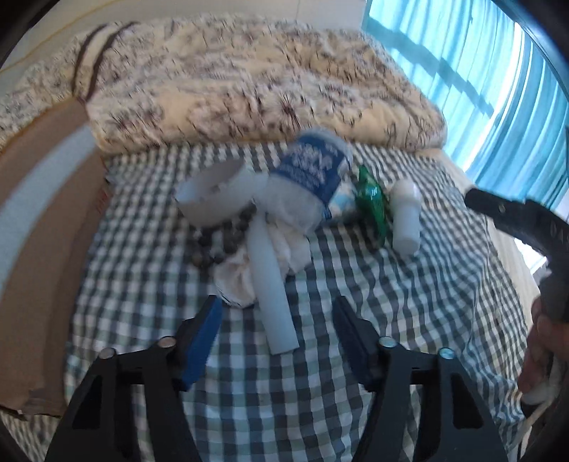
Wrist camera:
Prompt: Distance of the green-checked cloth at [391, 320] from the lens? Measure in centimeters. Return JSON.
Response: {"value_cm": 16.1}

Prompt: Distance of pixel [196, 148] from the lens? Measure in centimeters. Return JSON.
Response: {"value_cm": 29.0}

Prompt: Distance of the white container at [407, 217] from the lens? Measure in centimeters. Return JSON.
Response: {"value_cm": 21.2}

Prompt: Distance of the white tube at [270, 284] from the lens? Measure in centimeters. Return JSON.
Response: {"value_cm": 16.3}

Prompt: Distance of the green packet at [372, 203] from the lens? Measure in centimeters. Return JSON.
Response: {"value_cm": 20.6}

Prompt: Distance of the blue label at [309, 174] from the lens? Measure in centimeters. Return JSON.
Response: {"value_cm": 17.0}

